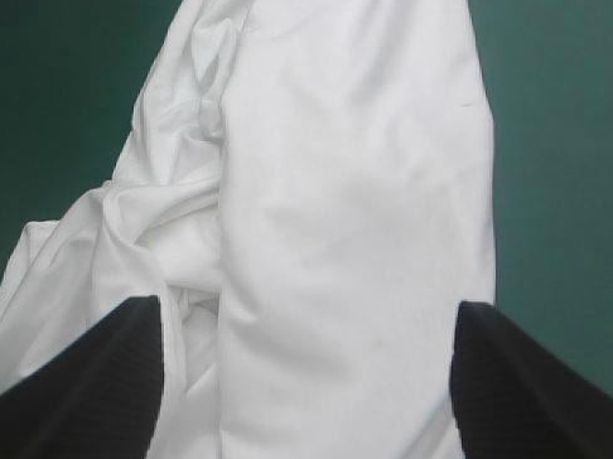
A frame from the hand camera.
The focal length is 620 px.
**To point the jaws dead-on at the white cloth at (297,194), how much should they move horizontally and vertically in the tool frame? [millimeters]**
Left by 4 millimeters and down by 50 millimeters.

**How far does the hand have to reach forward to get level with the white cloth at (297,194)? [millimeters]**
199 millimeters.

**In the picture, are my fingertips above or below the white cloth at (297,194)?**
Below.

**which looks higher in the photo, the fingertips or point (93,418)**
The fingertips.

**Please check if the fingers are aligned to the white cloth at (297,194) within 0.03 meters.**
No.

